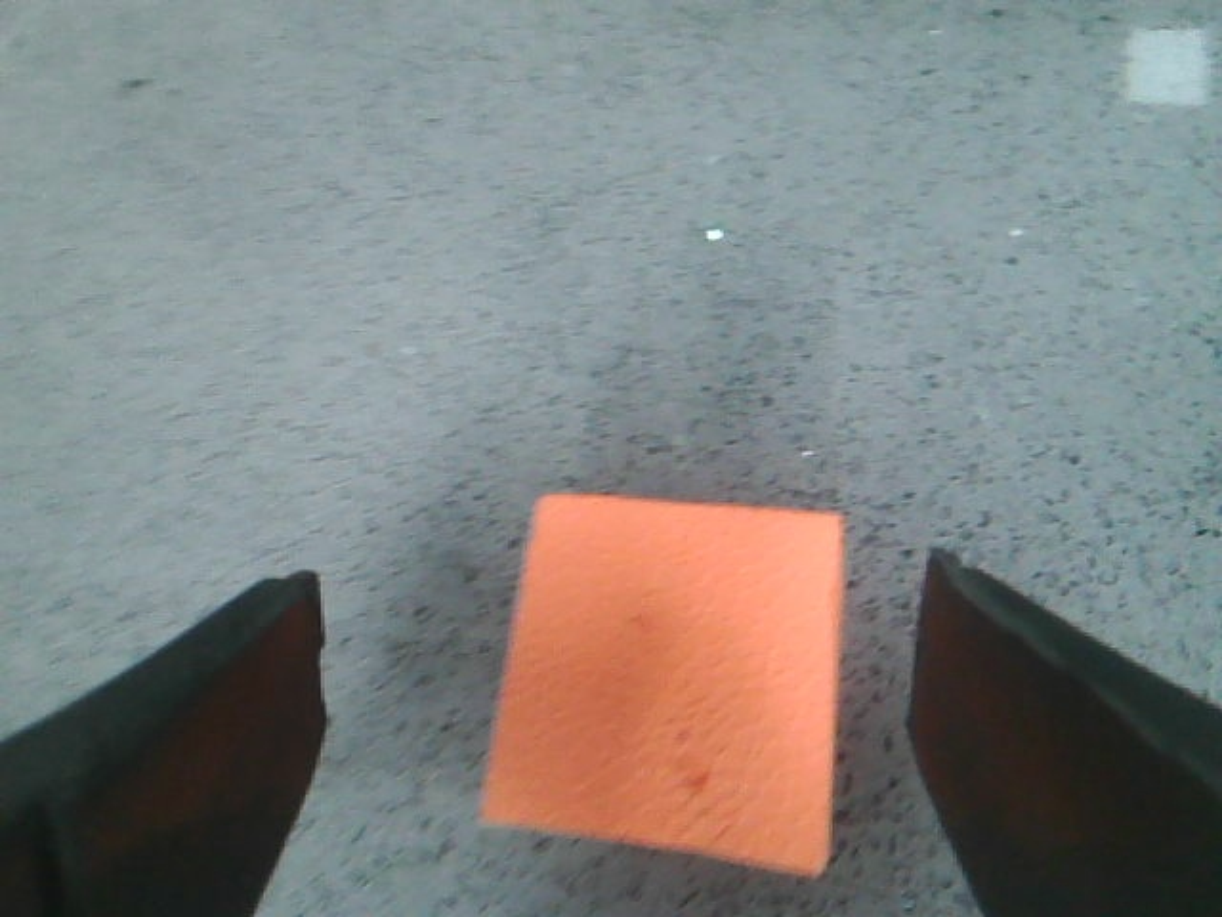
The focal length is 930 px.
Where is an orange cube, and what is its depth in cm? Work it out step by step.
Pixel: (669, 715)
Endpoints: (655, 845), (681, 502)
Apparent size = √((681 − 655)² + (845 − 502)²) = 344 px
Real size ≈ 5.9 cm
Distance from the camera = focal length × real size / apparent size = 930 × 5.9 / 344 = 16.0 cm
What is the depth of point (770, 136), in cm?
28.1
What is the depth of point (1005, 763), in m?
0.089
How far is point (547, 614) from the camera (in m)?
0.176
